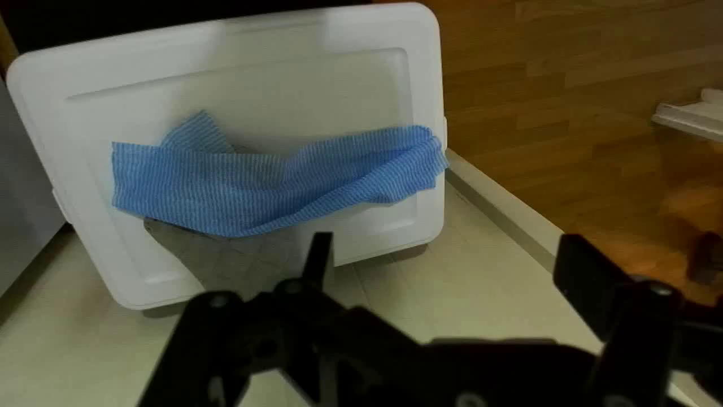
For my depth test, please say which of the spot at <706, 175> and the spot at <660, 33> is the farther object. the spot at <706, 175>
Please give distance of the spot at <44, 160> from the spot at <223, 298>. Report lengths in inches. 24.2 inches
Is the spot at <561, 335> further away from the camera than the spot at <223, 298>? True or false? true
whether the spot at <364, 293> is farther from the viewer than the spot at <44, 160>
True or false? true
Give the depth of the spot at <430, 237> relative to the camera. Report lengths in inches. 29.7 inches
